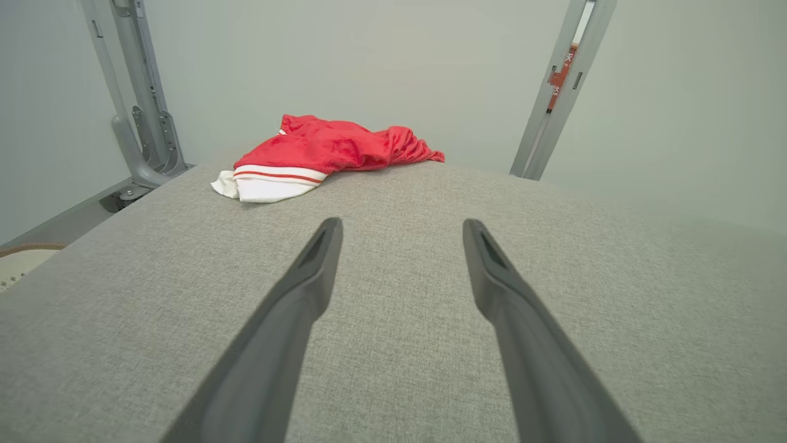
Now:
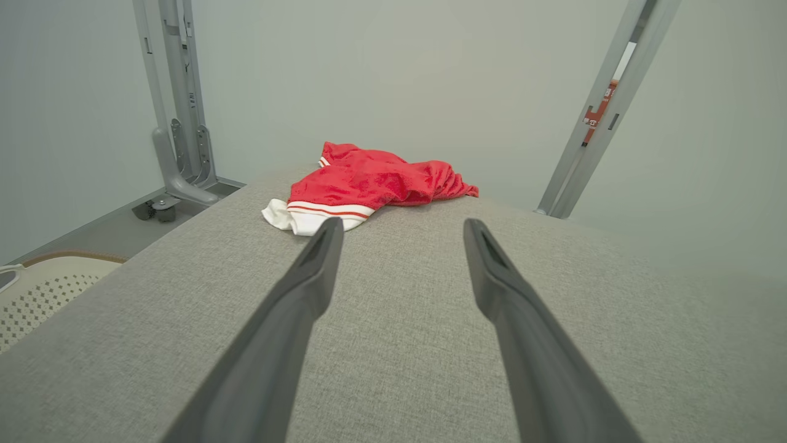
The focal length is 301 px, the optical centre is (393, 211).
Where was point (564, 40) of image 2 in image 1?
[523, 0]
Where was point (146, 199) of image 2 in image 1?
[113, 190]
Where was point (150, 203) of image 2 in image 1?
[117, 194]
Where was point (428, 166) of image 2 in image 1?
[388, 132]
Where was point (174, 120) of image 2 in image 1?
[135, 108]
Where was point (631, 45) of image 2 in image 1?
[589, 6]
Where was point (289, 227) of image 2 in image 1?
[237, 195]
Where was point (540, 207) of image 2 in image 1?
[512, 170]
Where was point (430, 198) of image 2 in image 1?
[387, 161]
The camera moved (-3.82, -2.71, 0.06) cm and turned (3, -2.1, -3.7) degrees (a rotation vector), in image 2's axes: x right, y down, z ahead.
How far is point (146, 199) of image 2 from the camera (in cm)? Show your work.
Same point in image 1: (113, 190)
Lens distortion: too large to triangulate
Depth by eye ≈ 80.3 cm
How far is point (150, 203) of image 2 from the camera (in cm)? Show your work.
Same point in image 1: (117, 194)
Lens distortion: too large to triangulate
Depth by eye ≈ 82.7 cm
